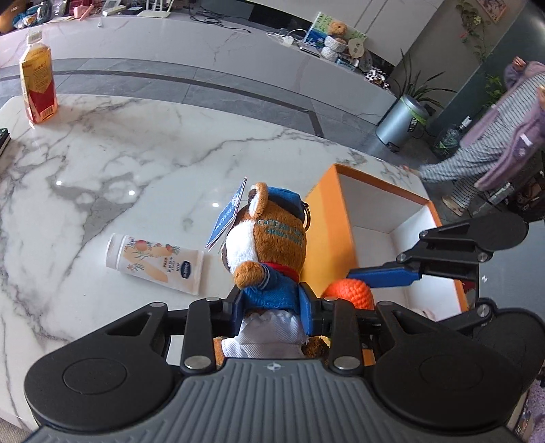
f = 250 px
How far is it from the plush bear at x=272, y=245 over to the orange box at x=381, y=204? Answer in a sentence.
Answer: The distance of the plush bear at x=272, y=245 from the orange box at x=381, y=204 is about 29.6 cm.
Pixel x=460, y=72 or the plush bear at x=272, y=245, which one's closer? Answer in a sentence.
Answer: Between pixel x=460, y=72 and the plush bear at x=272, y=245, the nearer to the camera turns out to be the plush bear at x=272, y=245.
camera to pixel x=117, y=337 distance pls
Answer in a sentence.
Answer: Pixel x=117, y=337 lies at roughly 6.2 cm from the camera.
